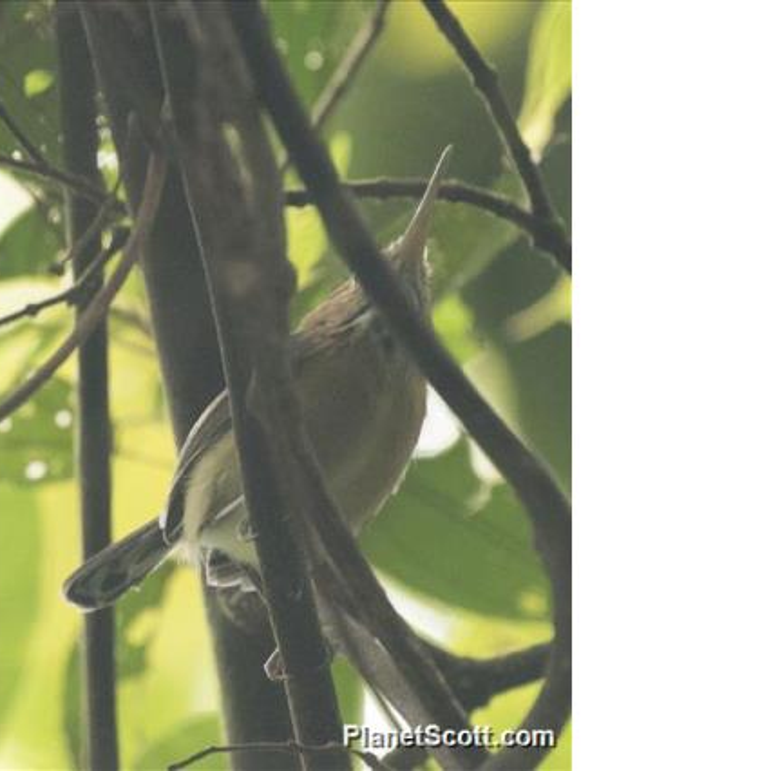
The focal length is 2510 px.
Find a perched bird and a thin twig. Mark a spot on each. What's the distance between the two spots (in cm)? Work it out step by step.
Perched bird: at (337, 422), depth: about 63.9 cm
Thin twig: at (460, 196), depth: about 64.5 cm
Difference in the image plane: about 6.6 cm
Depth difference = 64.5 - 63.9 = 0.6 cm
Total distance = sqrt(difference in the image plane^2 + depth difference^2) = sqrt(6.6^2 + 0.6^2) = 6.6 cm
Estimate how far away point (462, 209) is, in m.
0.647
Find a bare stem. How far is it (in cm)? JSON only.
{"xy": [98, 299], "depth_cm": 62.6}
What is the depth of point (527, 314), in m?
0.653
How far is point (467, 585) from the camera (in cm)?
64.9
